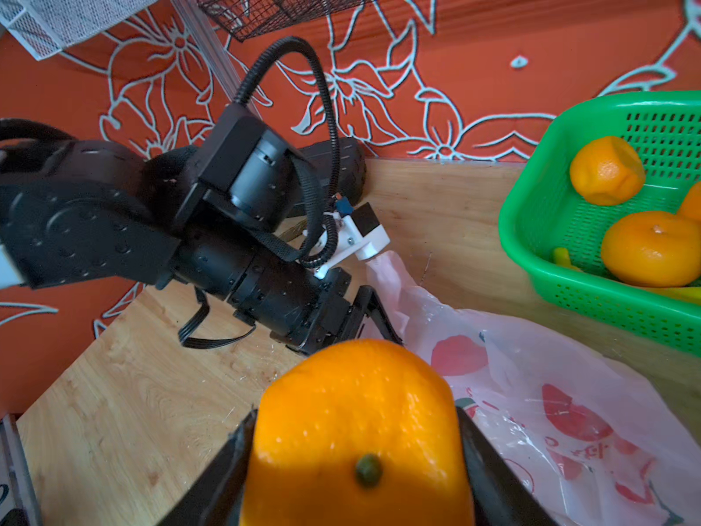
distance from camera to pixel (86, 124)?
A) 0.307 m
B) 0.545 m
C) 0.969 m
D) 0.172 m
B
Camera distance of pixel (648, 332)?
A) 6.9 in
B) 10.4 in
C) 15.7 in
B
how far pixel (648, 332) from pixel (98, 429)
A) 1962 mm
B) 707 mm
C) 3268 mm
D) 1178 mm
B
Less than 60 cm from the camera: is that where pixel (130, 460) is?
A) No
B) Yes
B
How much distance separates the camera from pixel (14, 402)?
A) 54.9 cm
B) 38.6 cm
A
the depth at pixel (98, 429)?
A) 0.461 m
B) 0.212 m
A
